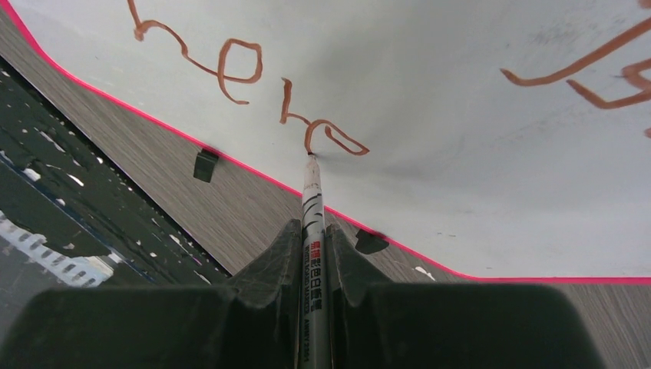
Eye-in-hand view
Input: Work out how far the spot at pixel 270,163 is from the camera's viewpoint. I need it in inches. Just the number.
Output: 8.6
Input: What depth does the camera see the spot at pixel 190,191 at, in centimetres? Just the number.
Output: 27.9
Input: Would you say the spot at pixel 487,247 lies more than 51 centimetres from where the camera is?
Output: no
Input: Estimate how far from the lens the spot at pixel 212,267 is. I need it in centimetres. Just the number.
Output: 31.4
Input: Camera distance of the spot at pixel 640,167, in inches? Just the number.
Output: 4.1
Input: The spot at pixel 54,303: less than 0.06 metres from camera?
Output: yes
